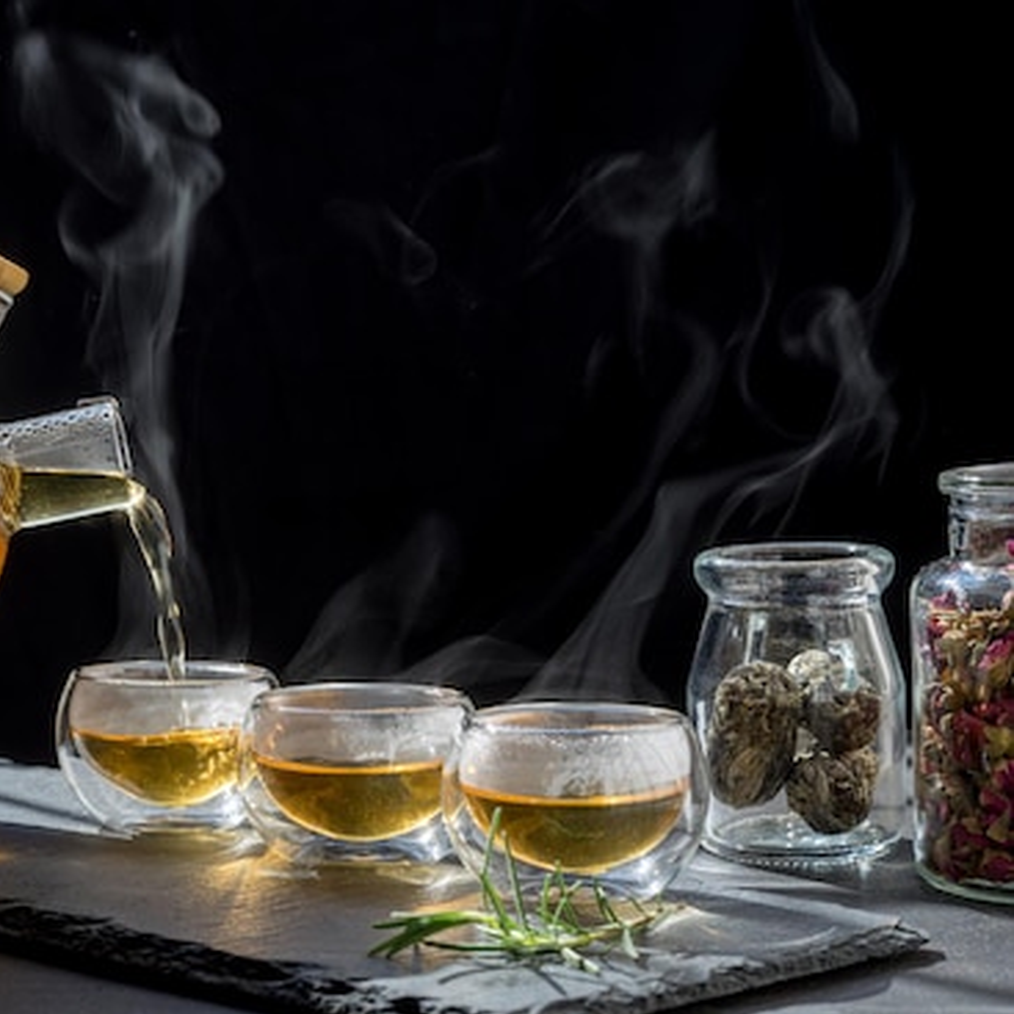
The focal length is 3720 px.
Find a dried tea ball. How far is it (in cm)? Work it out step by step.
Location: (752, 733)
Opposite edges: (739, 805), (766, 661)
Apparent size = sqrt((766 - 739)^2 + (805 - 661)^2) = 147 px
Physical size: about 4.0 cm
Depth = focal length * physical size / apparent size = 3720 * 4.0 / 147 = 101.2 cm
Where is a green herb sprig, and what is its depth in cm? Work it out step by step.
Location: (526, 921)
Opposite edges: (374, 924), (670, 910)
Apparent size = sqrt((670 - 374)^2 + (924 - 910)^2) = 296 px
Physical size: about 7.2 cm
Depth = focal length * physical size / apparent size = 3720 * 7.2 / 296 = 90.5 cm
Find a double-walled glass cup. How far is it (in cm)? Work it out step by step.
Location: (578, 794)
Opposite edges: (446, 791), (705, 797)
Apparent size = sqrt((705 - 446)^2 + (797 - 791)^2) = 259 px
Physical size: about 6.6 cm
Depth = focal length * physical size / apparent size = 3720 * 6.6 / 259 = 94.8 cm
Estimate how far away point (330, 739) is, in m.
1.00
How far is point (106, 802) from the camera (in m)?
1.09
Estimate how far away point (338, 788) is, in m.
1.00
